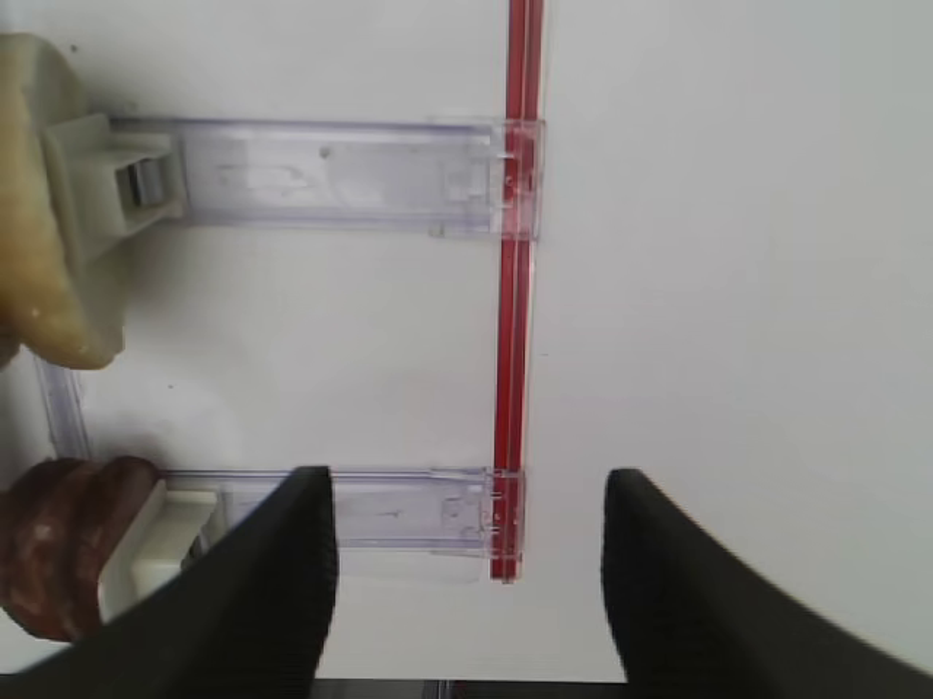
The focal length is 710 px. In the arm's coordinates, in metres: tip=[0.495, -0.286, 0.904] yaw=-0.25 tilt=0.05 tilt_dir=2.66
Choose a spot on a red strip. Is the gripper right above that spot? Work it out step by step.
Red strip: at (513, 335)
Where the gripper would land: (487, 281)
Error right in the image ≈ 0.010 m
Error up in the image ≈ -0.020 m
Image right, in the arm's axes = (cos(yaw), sin(yaw)) = (cos(-0.25), sin(-0.25)) = (0.969, -0.247)
Image up, in the arm's axes = (-sin(yaw), cos(yaw)) = (0.247, 0.969)
Move = error right × image right + error up × image up = 0.010 × (0.969, -0.247) + (-0.020) × (0.247, 0.969) = (0.005, -0.022) m
Target = tip + move = (0.495, -0.286) + (0.005, -0.022) = (0.500, -0.308) m
Distance to move = √(0.005² + (-0.022)²) = 0.023 m
Lined up (within 0.02 m)? 0.023 ≥ 0.02, so no
